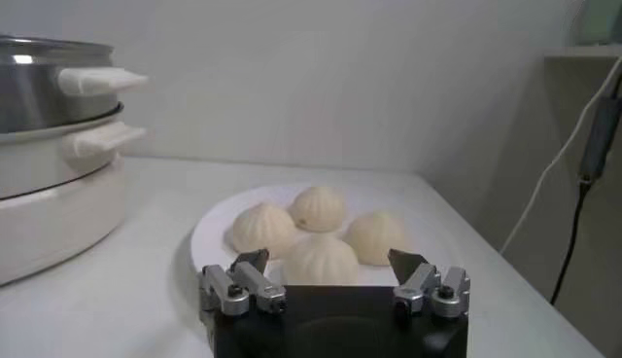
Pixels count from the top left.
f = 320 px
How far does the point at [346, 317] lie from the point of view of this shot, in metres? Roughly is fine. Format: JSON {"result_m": 0.14}
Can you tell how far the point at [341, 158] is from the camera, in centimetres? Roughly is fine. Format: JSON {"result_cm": 66}
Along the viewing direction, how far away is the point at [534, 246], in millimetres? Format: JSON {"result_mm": 763}
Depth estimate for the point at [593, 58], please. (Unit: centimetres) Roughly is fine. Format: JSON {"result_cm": 59}
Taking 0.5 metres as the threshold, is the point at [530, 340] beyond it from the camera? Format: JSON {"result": false}
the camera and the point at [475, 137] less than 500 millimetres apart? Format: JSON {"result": false}
